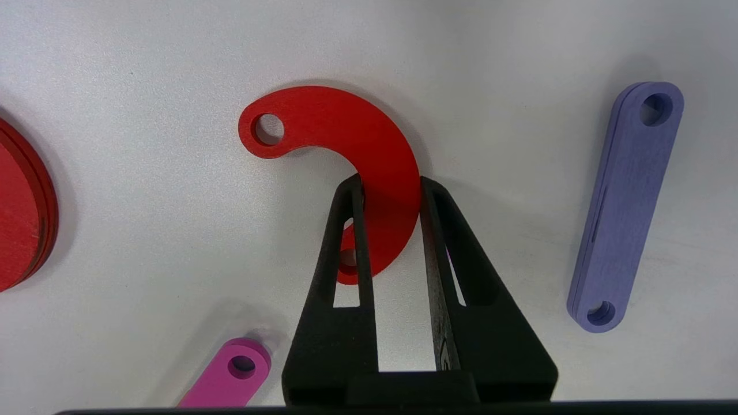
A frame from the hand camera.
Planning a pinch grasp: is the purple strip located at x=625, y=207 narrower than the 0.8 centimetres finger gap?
Nope.
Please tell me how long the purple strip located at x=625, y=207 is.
8.7 centimetres.
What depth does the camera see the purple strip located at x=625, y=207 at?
12.2 centimetres.
